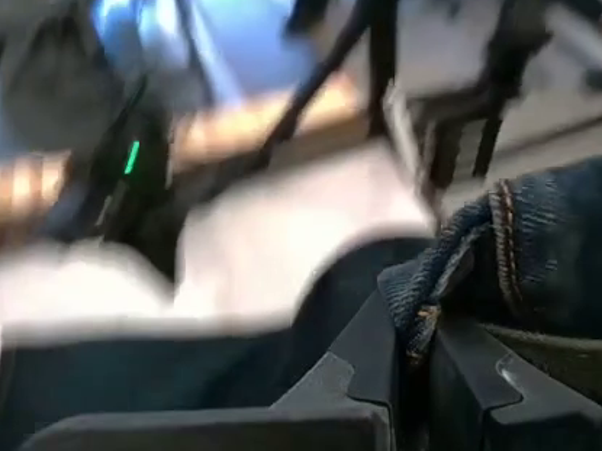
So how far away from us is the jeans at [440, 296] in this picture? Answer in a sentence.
The camera is separated from the jeans at [440, 296] by 88 millimetres.
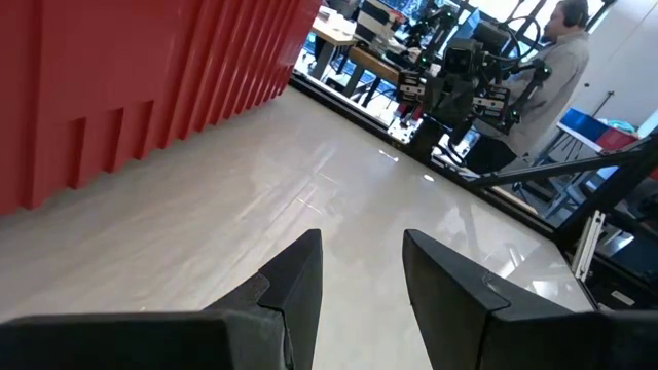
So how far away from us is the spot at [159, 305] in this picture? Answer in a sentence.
The camera is separated from the spot at [159, 305] by 232 millimetres.
